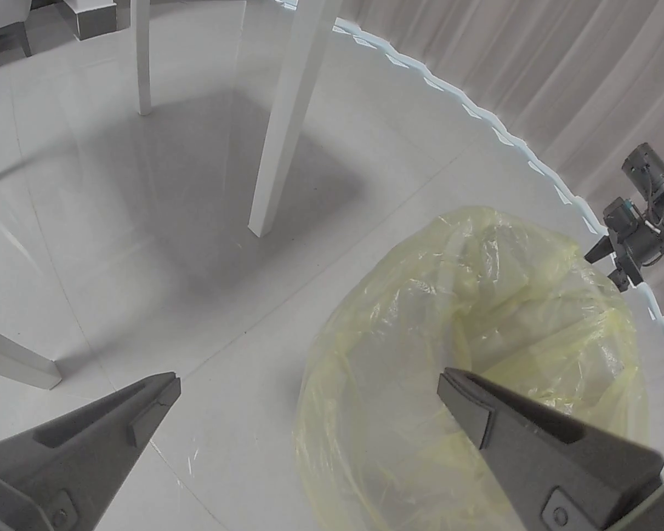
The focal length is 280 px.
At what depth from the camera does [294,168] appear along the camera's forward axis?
0.506 m

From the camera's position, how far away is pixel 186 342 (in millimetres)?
299

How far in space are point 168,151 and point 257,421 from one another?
44.6 cm

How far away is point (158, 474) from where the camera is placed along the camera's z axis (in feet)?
0.728

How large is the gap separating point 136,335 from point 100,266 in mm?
109

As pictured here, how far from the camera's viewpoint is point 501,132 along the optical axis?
1080 mm

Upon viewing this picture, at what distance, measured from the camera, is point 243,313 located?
341 millimetres

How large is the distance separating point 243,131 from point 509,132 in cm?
115.4

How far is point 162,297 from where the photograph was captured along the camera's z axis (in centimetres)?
31.2

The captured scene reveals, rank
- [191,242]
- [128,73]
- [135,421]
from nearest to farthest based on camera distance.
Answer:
[135,421] → [191,242] → [128,73]

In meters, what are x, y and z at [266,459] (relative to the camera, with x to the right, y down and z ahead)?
(-0.066, 0.212, 0.271)

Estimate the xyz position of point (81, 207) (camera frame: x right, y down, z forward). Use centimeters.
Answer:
(-36.6, -7.7, 31.6)

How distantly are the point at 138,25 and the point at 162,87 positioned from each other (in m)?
0.229

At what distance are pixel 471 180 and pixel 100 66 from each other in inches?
41.34

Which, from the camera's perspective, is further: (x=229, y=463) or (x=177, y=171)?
(x=177, y=171)

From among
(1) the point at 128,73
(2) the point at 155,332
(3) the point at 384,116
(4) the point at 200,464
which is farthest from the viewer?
(3) the point at 384,116

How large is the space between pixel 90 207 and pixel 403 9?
151.4 cm

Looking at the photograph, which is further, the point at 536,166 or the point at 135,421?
the point at 536,166

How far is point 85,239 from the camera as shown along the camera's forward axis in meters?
0.301

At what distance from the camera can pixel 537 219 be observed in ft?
2.553

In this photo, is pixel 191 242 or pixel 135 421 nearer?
pixel 135 421

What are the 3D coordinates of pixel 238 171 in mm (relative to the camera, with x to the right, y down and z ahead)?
(-160, -162, 453)

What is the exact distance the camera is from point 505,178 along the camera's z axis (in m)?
0.830
